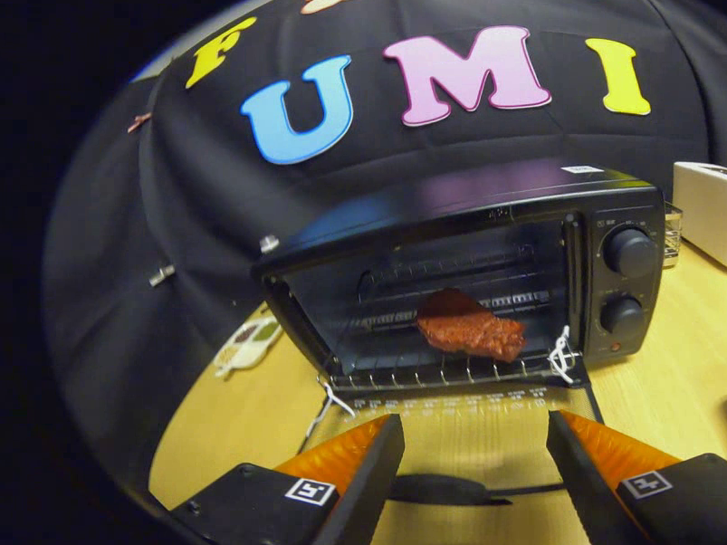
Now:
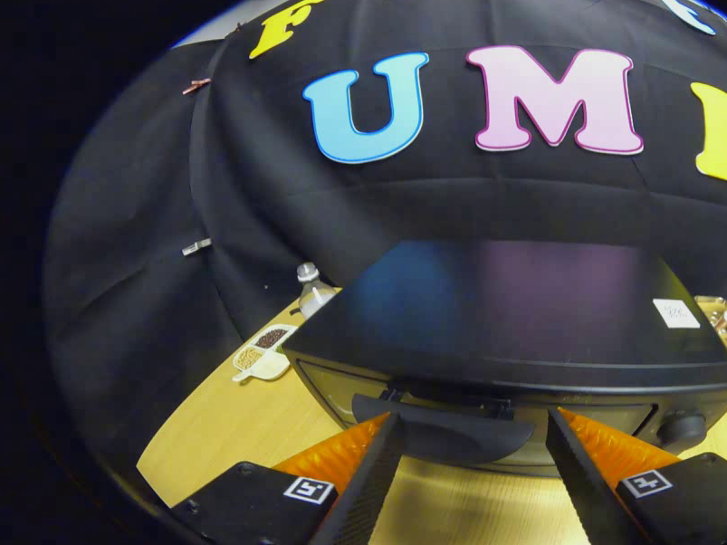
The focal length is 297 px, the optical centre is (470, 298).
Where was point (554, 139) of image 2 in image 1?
[471, 106]
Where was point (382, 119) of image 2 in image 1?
[316, 118]
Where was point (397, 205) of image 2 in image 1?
[341, 191]
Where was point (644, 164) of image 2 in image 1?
[556, 112]
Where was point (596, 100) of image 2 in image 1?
[501, 67]
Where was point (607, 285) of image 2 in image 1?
[524, 171]
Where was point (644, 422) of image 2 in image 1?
[589, 241]
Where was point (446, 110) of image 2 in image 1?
[372, 100]
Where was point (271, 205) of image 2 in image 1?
[226, 217]
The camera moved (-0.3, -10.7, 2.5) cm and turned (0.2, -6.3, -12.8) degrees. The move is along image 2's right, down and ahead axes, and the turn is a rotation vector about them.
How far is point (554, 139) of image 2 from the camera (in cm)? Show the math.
In image 1: (471, 106)
Lens distortion: too large to triangulate
Depth by eye ≈ 51.3 cm
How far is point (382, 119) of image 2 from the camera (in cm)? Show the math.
In image 1: (316, 118)
Lens distortion: too large to triangulate
Depth by eye ≈ 52.6 cm
